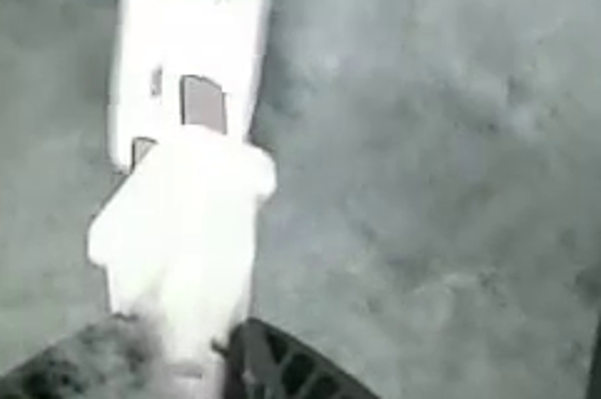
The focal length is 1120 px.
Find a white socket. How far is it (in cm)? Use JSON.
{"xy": [193, 38], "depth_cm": 24.0}
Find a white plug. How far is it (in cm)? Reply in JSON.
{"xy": [188, 225], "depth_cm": 13.7}
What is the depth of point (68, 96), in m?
0.254
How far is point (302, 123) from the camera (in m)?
0.261
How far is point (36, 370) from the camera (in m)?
0.116
